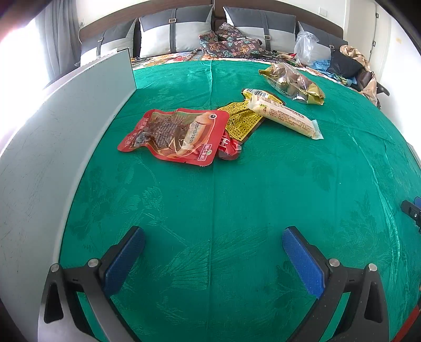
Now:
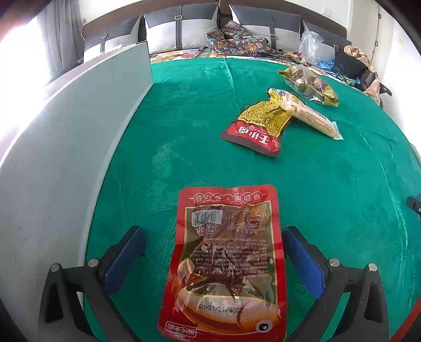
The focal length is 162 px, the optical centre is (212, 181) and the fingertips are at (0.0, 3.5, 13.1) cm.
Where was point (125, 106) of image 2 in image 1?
[104, 114]
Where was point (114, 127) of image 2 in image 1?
[91, 135]
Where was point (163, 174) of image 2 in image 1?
[126, 179]
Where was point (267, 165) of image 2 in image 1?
[225, 170]
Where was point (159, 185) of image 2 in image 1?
[121, 190]
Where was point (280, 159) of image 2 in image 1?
[243, 163]
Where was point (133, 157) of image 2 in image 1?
[105, 163]
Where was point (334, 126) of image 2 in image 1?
[314, 125]
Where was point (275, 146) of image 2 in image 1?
[234, 149]
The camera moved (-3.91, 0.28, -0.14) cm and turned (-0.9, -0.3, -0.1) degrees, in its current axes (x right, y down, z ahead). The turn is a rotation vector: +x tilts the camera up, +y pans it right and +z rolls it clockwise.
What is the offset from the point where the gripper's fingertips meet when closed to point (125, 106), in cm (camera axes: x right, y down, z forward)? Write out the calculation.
Match in image 1: (104, 114)
Lens distortion: too large to triangulate
Estimated depth ≈ 19.6 cm
Right of the camera ≈ -12.8 cm
Down from the camera ≈ -11.0 cm
From the fingertips = (right, down, depth) - fingertips = (-12.8, -11.0, 19.6) - (0.0, 3.5, 13.1) = (-12.8, -14.5, 6.5) cm
Between the fingers? no
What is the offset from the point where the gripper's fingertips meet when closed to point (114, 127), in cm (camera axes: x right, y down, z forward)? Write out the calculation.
Match in image 1: (91, 135)
Lens distortion: too large to triangulate
Estimated depth ≈ 17.2 cm
Right of the camera ≈ -12.7 cm
Down from the camera ≈ -7.0 cm
From the fingertips = (right, down, depth) - fingertips = (-12.7, -7.0, 17.2) - (0.0, 3.5, 13.1) = (-12.7, -10.5, 4.1) cm
Between the fingers? no
